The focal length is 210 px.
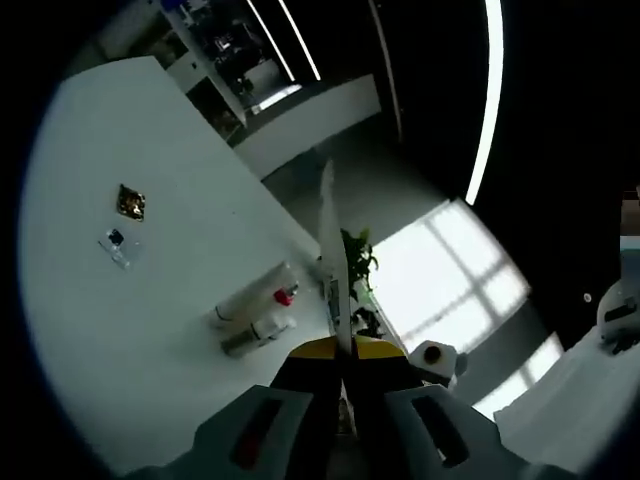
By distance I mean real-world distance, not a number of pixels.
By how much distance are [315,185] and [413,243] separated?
1697 mm

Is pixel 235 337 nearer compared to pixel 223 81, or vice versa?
pixel 235 337

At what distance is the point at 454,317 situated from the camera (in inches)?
81.07

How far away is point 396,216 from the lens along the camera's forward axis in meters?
2.736

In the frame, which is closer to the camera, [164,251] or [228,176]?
[164,251]

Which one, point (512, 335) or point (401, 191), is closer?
point (512, 335)

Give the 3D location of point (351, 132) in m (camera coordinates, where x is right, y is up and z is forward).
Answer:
(0.198, 2.066, 3.464)

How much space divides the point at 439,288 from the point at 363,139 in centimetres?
270.7

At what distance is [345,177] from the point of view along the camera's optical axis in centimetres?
311.2

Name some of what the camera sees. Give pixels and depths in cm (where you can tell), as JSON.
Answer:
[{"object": "green printed panel", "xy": [330, 250]}, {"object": "green potted plant", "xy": [358, 262], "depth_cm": 113.6}, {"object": "small clear sachet", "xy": [116, 245]}, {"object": "white table", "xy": [120, 320]}, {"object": "small gold foil sachet", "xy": [130, 202]}]

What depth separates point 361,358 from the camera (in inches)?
3.35

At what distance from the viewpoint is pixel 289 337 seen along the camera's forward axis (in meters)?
0.500

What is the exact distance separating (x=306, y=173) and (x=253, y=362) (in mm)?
3306

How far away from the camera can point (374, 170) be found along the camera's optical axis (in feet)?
10.068

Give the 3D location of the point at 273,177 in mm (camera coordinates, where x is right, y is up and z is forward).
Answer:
(-1169, 1191, 3423)

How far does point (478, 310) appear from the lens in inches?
78.26

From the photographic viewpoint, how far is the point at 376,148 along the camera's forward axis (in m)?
3.223

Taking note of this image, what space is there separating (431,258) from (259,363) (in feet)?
8.041
